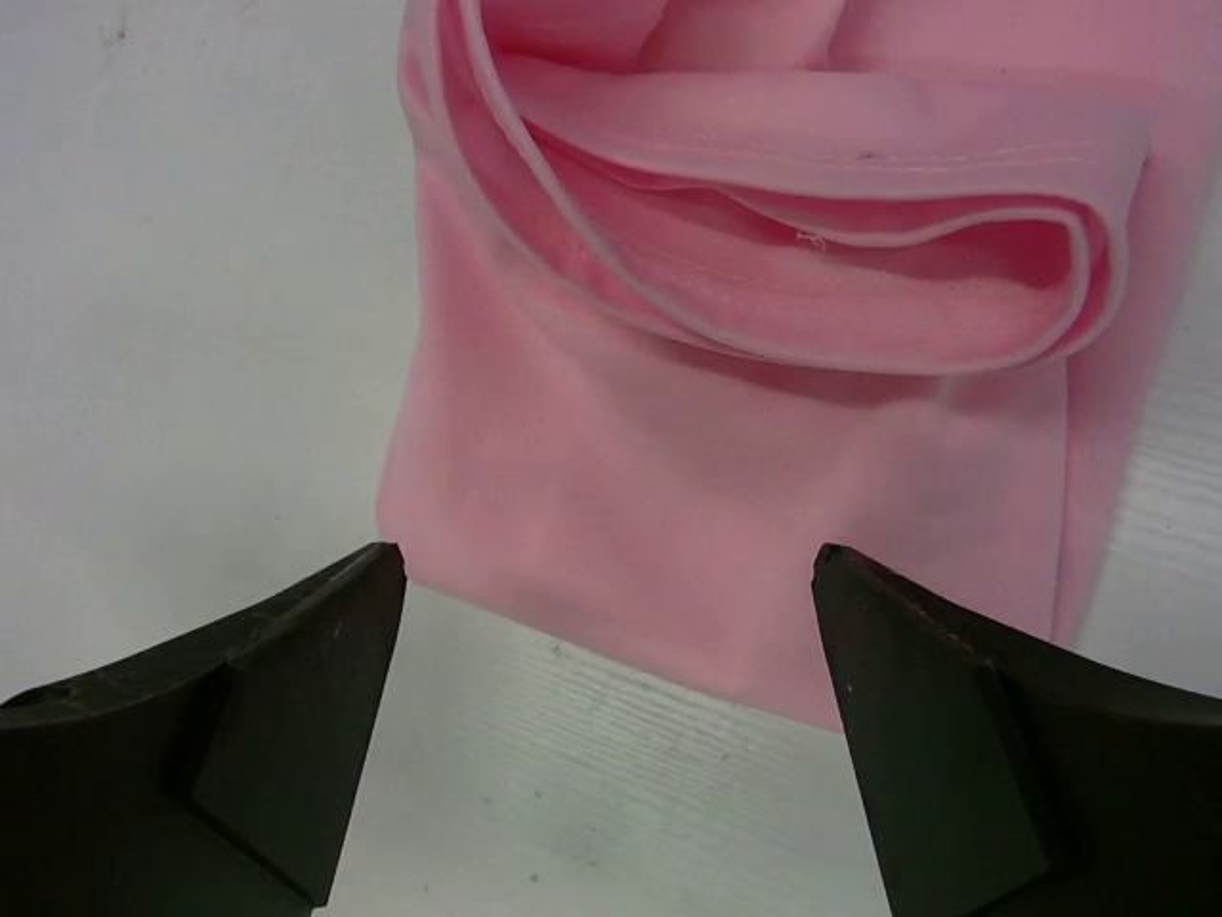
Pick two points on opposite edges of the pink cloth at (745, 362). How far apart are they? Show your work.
Real span ≈ 17.3 cm
Endpoints: (415, 362), (1154, 362)
Span in the image = 1154 - 415 = 739 px
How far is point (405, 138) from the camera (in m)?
0.220
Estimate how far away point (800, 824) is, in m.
0.185
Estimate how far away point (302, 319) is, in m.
0.238
